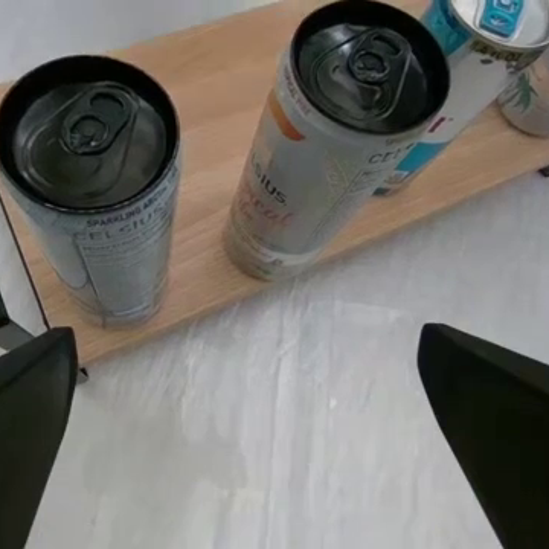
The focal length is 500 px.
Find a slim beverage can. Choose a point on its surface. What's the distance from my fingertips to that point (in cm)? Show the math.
Where the fingertips would meet: pixel (250, 360), depth ≈ 10.9 cm
Slim beverage can: pixel (357, 96), depth ≈ 16.1 cm
Forward = object depth - fingertip depth = 16.1 - 10.9 = 5.2 cm
Right of the fingertips ≈ 4.0 cm
Down from the fingertips ≈ -7.7 cm
Straight-line distance = sqrt(forward^2 + right^2 + down^2) = sqrt(5.2^2 + 4.0^2 + (-7.7)^2) = 10.1 cm
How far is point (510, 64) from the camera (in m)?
0.21
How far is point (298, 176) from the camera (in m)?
0.19
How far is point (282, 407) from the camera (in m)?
0.32
